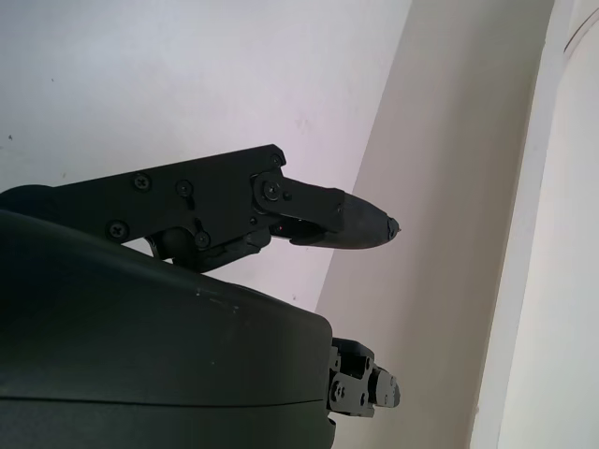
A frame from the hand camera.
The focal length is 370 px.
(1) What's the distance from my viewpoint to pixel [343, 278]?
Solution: around 0.614 meters
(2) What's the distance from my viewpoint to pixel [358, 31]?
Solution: around 0.533 meters
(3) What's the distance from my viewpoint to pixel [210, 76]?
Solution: around 0.310 meters
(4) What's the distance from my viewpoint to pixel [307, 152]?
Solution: around 0.474 meters
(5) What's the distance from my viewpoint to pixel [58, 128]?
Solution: around 0.218 meters
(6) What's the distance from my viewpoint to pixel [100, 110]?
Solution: around 0.238 meters
